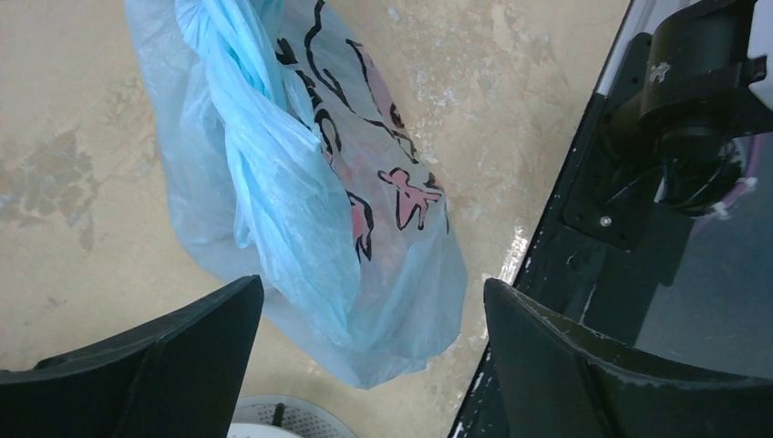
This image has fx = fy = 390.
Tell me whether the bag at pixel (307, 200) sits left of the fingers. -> Yes.
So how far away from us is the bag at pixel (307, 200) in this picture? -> 177 mm.
